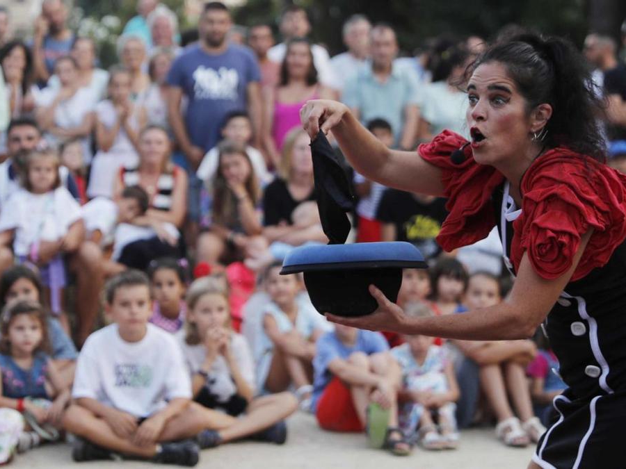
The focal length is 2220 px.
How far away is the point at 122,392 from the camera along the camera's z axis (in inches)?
433

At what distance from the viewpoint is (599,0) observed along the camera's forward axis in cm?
2782

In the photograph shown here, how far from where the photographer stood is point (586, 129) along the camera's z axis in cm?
575

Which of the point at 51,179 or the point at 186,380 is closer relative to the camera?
the point at 186,380

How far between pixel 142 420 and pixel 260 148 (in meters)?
5.41

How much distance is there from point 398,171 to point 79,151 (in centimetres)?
897

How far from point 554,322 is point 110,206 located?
8281mm

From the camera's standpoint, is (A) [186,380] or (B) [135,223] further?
(B) [135,223]

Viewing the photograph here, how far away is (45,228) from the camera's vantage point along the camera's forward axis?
13150 mm

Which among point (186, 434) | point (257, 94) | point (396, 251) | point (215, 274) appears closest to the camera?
point (396, 251)

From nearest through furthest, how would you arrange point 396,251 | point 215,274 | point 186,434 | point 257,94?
1. point 396,251
2. point 186,434
3. point 215,274
4. point 257,94

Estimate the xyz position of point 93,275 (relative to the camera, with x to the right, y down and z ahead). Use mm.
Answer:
(-1321, 247, 13375)

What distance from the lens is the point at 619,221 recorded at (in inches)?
216

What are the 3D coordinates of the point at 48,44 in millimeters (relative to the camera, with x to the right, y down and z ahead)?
(-2102, -1508, 17653)

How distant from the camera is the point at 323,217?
581 centimetres

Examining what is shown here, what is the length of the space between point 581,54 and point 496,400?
6132 mm

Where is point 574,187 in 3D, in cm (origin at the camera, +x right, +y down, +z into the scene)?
(63, -11, 533)

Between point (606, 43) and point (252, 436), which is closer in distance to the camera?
point (252, 436)

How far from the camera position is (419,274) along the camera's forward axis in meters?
13.0

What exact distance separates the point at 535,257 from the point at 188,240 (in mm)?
9935

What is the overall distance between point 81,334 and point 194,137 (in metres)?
2.72

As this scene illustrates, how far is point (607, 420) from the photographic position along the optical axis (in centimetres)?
572

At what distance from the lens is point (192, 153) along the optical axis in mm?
15669
